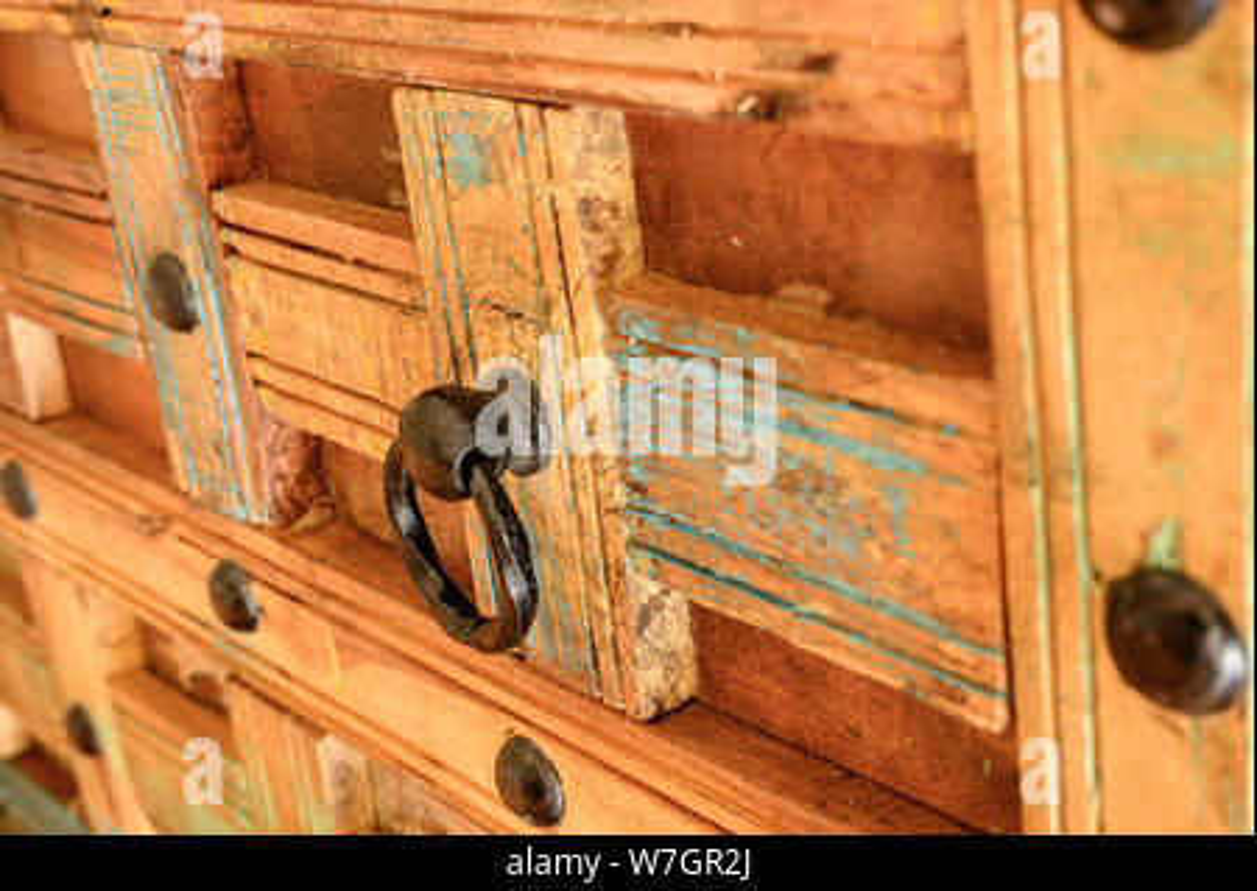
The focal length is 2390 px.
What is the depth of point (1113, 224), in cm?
48.6
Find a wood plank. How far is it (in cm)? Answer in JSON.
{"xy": [534, 314], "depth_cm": 62.0}
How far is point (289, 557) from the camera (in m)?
0.785
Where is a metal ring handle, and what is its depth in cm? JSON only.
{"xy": [498, 548], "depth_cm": 63.2}
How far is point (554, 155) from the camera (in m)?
0.593
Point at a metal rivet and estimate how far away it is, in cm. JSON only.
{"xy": [1174, 643], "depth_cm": 50.4}
